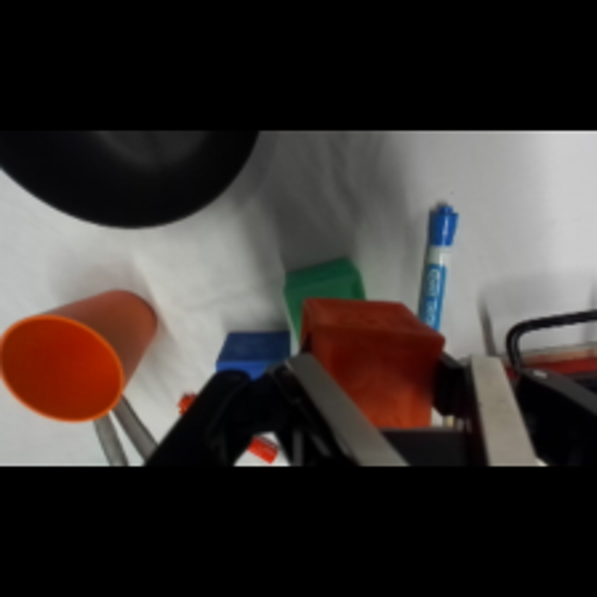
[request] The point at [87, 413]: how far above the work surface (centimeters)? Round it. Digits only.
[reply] 8
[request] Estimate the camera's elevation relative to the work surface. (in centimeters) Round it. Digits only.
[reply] 26
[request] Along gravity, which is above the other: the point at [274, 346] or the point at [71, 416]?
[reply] point at [71, 416]
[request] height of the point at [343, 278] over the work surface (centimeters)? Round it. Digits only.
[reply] 5
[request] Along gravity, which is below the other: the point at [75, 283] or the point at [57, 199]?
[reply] point at [75, 283]
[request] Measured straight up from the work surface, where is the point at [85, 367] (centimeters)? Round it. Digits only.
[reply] 3
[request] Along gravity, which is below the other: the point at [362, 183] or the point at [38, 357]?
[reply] point at [362, 183]
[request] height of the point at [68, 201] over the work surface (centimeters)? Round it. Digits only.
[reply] 6
